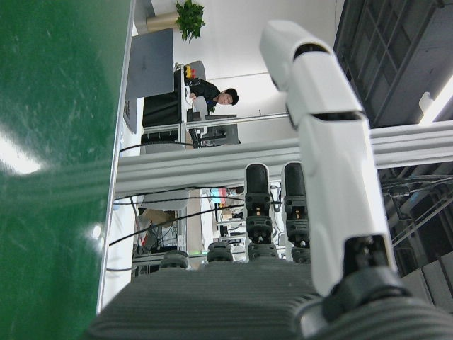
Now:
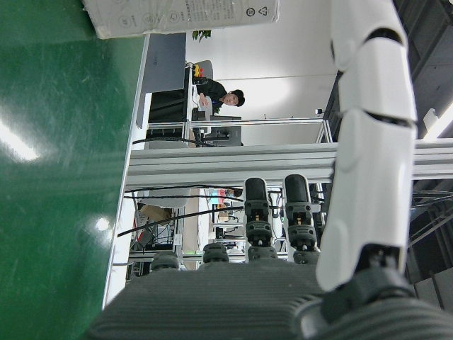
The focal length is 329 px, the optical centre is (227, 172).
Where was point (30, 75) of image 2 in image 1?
[8, 91]
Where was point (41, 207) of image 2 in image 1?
[29, 219]
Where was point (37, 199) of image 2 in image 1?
[24, 211]
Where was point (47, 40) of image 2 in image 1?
[23, 55]
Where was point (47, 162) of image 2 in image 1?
[32, 175]
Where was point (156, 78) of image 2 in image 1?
[146, 83]
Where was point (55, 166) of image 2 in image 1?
[40, 177]
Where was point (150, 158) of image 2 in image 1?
[143, 162]
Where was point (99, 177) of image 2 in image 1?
[88, 185]
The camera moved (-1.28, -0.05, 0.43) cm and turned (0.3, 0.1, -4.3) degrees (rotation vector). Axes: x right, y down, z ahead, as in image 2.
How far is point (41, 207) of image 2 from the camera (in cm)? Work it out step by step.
Same point in image 1: (29, 219)
Lens distortion: small
Without the rotation = (29, 219) rotated by (-0.3, -0.1, 4.3) degrees = (25, 206)
Shift in x = 25 - 41 = -16 px
Pixels from centre = 25 - 227 = -202 px
Depth = (focal length * move right - pixels from centre * move ahead) / shift = (329 * (-1.28) - (-202) * 0.43) / (-16) = (-421.12 - (-86.86)) / (-16) = -334.26 / (-16) = 20.9 cm
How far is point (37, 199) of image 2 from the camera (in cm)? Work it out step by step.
Same point in image 1: (24, 211)
Lens distortion: small
Without the rotation = (24, 211) rotated by (-0.3, -0.1, 4.3) degrees = (21, 197)
Shift in x = 21 - 37 = -16 px
Pixels from centre = 21 - 227 = -206 px
Depth = (focal length * move right - pixels from centre * move ahead) / shift = (329 * (-1.28) - (-206) * 0.43) / (-16) = (-421.12 - (-88.58)) / (-16) = -332.54 / (-16) = 20.8 cm
